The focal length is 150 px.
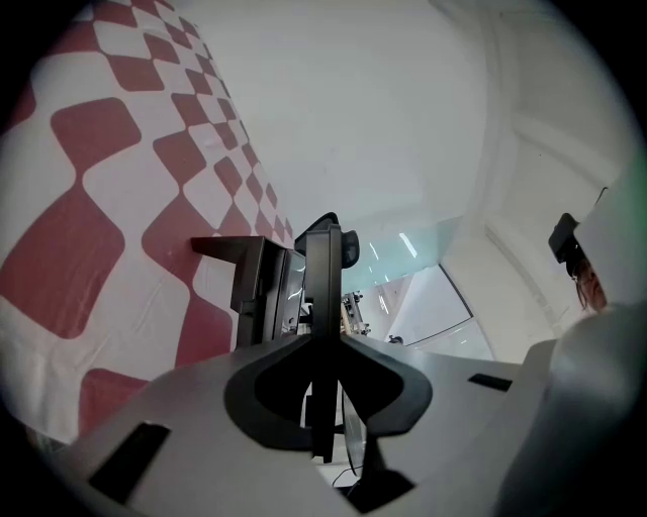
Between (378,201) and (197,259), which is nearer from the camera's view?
(197,259)

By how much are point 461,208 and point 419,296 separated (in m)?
1.79

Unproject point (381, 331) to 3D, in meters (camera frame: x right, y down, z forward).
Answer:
(1.521, 1.862, 3.622)

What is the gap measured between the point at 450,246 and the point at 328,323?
7.549 feet

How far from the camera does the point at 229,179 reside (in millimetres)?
242

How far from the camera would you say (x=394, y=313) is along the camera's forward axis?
3.49m

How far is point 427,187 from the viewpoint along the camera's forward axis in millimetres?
1105

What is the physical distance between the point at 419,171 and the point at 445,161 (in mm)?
275

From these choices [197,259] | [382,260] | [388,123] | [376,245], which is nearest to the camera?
[197,259]

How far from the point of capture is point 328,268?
99 mm

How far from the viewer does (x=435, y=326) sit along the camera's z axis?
2.03 metres

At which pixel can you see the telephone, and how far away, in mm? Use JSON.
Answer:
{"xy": [247, 288], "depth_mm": 114}

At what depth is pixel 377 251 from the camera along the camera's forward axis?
62.67 inches

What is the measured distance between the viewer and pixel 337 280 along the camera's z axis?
0.10 m

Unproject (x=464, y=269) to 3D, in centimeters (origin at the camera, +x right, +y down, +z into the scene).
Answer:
(198.8, 13.0, 170.8)

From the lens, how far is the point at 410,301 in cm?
283.3

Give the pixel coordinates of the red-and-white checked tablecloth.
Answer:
[102,191]

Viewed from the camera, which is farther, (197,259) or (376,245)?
(376,245)

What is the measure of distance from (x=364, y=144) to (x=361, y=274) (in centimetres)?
135.9
